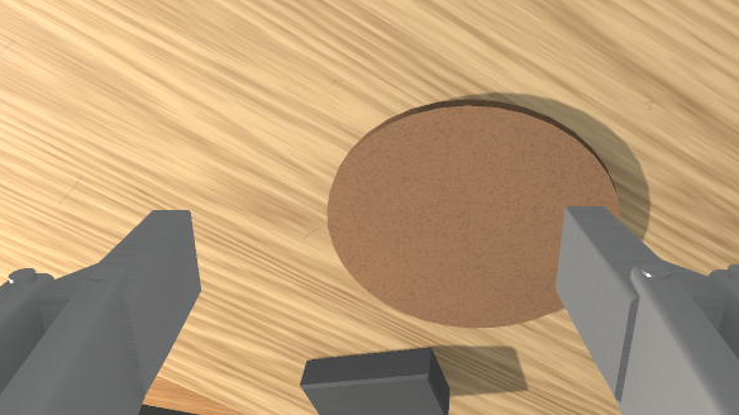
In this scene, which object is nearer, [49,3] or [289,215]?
[49,3]

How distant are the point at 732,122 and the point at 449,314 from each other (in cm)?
11.6

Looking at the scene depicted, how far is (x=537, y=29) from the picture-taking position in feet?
0.550

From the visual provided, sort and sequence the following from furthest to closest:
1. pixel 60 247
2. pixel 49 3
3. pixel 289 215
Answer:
pixel 60 247
pixel 289 215
pixel 49 3

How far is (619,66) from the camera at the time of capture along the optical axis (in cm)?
17.0

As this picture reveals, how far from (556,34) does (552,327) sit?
12.0 centimetres

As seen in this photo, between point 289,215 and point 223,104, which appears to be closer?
point 223,104

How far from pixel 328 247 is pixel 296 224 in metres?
0.015

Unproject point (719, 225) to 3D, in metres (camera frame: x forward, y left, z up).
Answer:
(0.198, -0.113, -0.006)

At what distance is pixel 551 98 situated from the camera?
0.179 metres

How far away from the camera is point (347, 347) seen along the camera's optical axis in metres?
0.267

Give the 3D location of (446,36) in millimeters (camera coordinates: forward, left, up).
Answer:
(173, -22, 49)

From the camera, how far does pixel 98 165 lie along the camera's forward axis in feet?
0.733

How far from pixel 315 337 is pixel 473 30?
152mm

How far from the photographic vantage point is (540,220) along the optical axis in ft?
0.666

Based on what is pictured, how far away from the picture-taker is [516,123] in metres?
0.182

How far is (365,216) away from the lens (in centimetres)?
21.4
